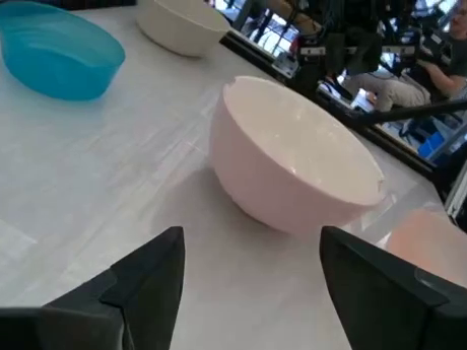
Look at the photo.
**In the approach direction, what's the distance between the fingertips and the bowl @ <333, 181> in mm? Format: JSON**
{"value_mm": 244}

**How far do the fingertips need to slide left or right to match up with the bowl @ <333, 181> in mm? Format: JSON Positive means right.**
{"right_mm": 111}

